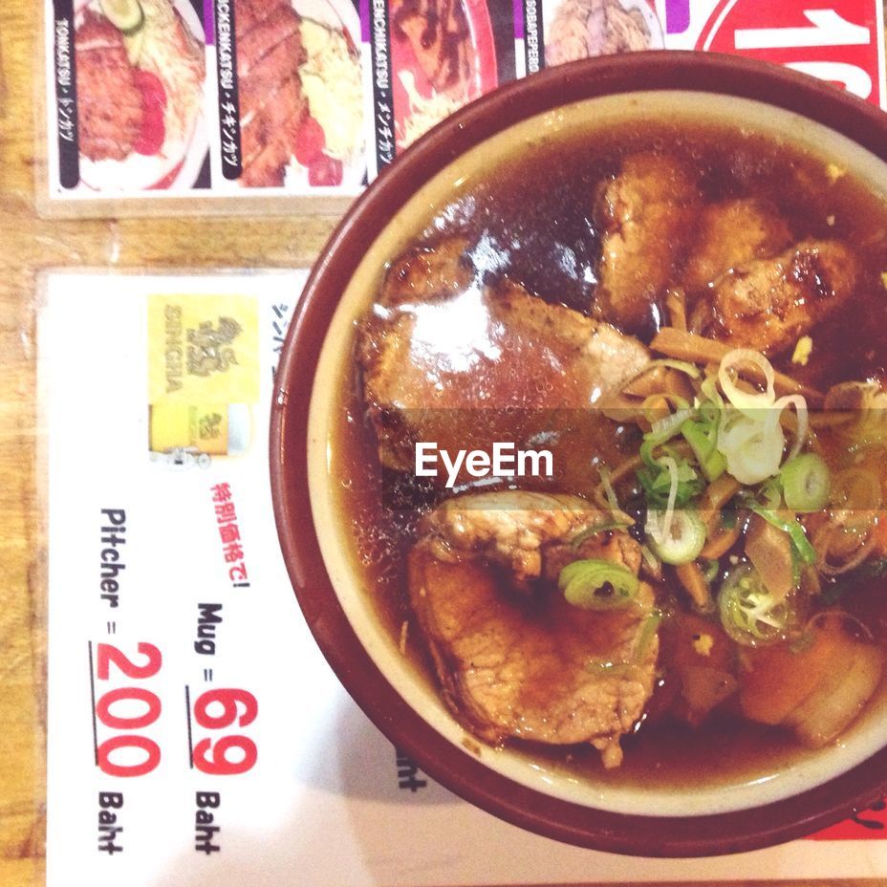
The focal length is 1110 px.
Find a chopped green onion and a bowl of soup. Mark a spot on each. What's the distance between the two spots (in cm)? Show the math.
Chopped green onion: pixel (596, 584), depth ≈ 28.7 cm
Bowl of soup: pixel (670, 457), depth ≈ 28.5 cm
Gap in the image plane ≈ 3.8 cm
Depth gap = 28.7 − 28.5 = 0.2 cm
Distance = √(gap in the image plane² + depth gap²) = √(3.8² + 0.2²) = 3.8 cm
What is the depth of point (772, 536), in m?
0.29
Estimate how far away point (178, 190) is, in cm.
34.9
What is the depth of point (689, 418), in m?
0.29
